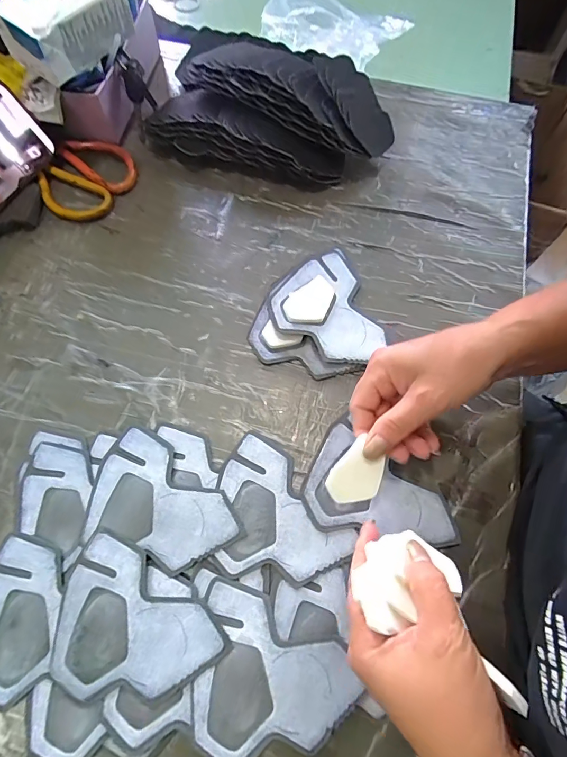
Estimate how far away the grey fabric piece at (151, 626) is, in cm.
28.9
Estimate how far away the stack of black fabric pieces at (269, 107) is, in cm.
44.5
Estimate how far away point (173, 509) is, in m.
0.320
